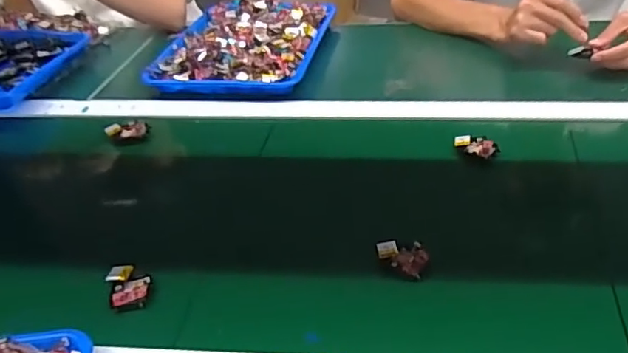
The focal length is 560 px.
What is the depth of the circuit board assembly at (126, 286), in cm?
54.9
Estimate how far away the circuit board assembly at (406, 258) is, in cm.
56.9
